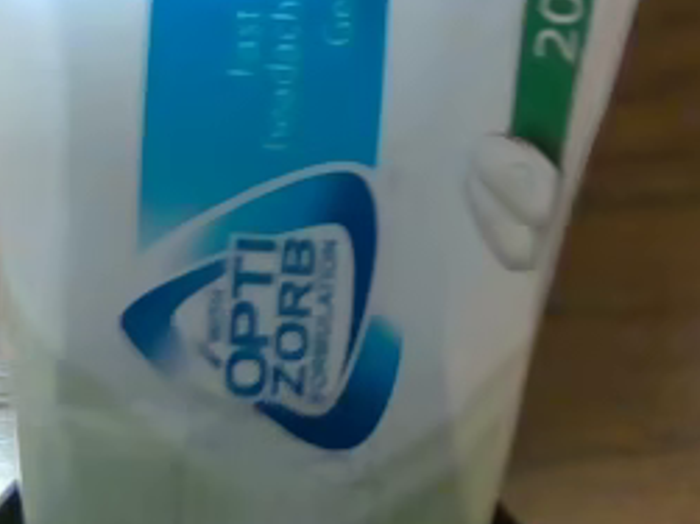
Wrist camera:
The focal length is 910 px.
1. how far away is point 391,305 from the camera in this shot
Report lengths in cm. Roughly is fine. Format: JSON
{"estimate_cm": 6}
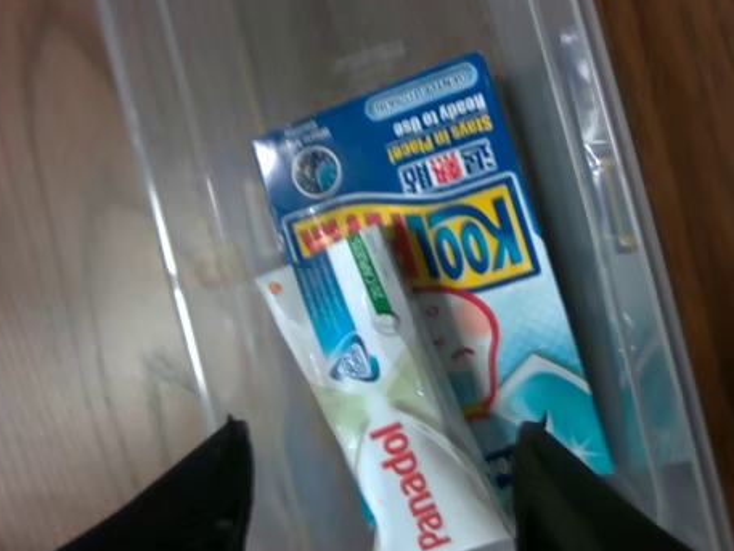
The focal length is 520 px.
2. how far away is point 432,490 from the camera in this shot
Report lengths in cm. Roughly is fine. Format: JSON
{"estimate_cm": 18}
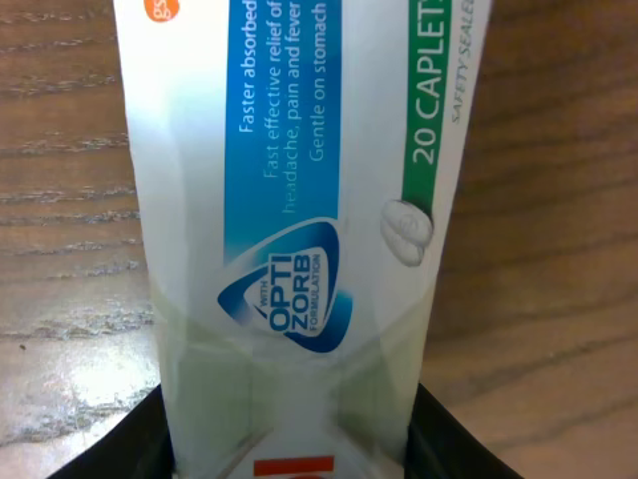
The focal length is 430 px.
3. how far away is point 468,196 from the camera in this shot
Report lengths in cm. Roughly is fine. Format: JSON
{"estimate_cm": 10}
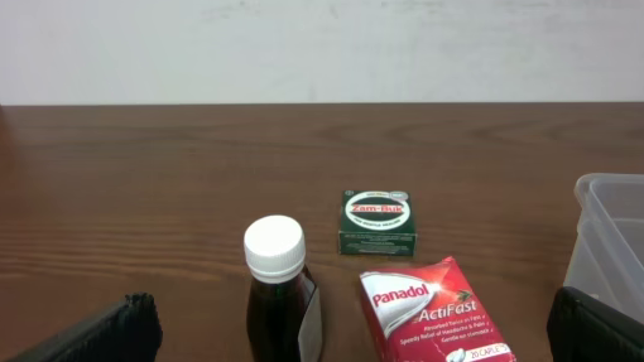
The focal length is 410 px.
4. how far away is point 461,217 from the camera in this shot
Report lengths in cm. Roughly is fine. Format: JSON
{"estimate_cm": 38}
